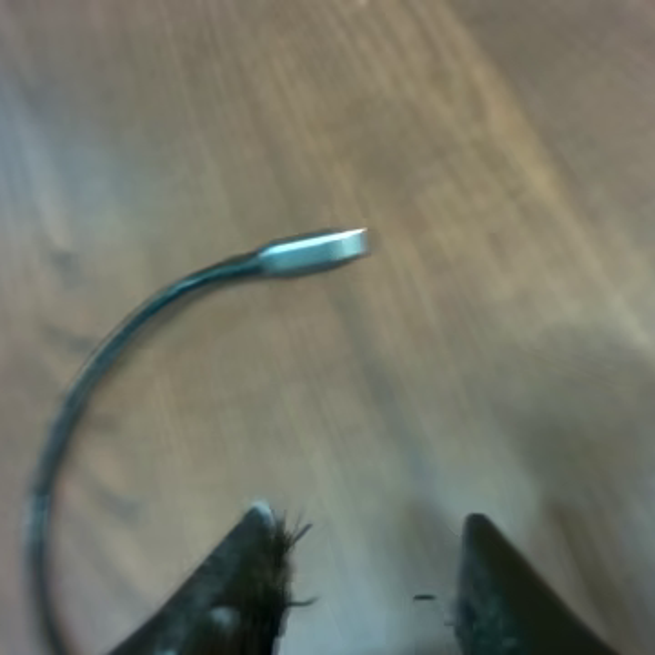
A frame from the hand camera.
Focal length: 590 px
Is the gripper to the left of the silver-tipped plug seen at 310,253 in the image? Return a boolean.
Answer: False
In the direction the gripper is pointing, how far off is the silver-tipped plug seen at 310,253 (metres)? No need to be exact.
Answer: Approx. 0.10 metres.
